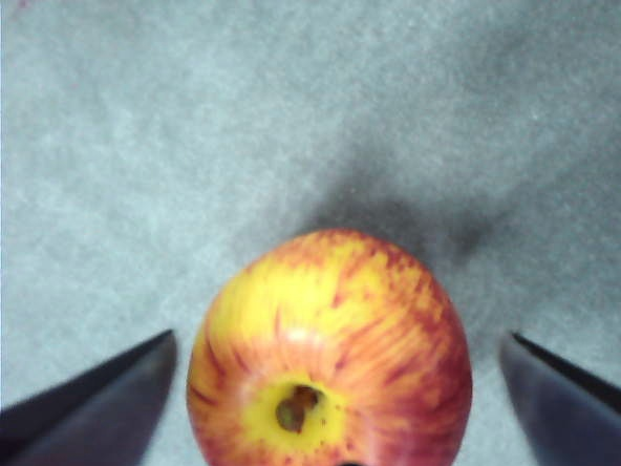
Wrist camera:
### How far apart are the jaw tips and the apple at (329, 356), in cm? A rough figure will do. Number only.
3

